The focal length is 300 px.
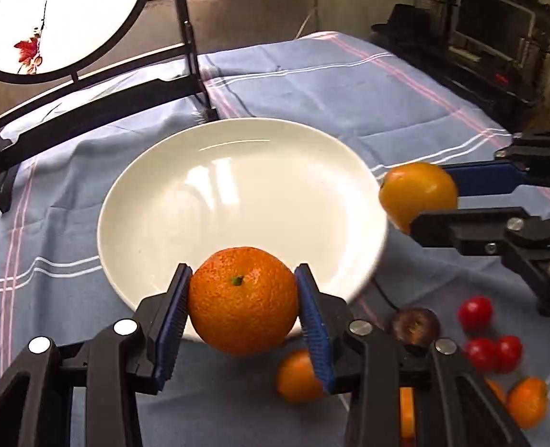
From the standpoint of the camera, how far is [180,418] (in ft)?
0.526

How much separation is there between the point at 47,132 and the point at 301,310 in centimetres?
43.0

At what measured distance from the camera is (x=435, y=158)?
335mm

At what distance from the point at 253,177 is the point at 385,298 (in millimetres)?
177

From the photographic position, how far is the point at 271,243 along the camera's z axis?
0.253m

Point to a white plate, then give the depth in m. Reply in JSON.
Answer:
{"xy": [198, 181], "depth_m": 0.300}

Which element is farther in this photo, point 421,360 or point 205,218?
point 205,218

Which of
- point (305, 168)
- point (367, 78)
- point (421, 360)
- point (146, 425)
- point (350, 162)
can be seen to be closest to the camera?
point (421, 360)

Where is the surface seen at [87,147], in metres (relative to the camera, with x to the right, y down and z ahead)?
(-0.269, -0.107, 0.352)

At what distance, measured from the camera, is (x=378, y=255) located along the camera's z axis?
0.209 metres

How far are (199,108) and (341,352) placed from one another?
408 millimetres

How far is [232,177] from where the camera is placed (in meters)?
0.306

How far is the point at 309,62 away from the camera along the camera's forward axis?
534 mm

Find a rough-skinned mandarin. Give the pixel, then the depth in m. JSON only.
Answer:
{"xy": [243, 298], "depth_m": 0.096}

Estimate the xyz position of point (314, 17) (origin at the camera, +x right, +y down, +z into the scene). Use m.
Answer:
(0.183, -0.828, 0.977)

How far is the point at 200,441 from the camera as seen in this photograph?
0.496 feet

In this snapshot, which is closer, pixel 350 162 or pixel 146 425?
pixel 146 425

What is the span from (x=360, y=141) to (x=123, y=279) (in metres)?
0.309

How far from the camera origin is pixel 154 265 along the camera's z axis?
0.770 ft
